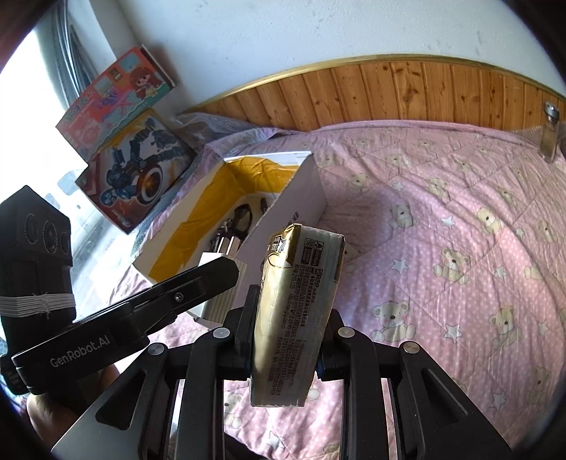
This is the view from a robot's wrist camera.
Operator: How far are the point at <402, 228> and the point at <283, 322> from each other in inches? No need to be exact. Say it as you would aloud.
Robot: Thirteen inches
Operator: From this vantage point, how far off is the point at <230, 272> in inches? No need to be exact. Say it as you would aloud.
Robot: Five inches
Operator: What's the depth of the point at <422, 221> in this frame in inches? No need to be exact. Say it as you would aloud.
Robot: Twelve inches
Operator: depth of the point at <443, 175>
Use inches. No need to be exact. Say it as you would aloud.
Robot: Fourteen inches
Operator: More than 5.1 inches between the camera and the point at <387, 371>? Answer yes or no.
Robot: No
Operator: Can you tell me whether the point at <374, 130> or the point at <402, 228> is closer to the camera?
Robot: The point at <402, 228>
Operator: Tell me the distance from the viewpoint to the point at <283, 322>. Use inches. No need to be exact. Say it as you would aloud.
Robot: Three inches
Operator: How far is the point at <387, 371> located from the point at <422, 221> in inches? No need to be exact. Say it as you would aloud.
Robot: Thirteen inches
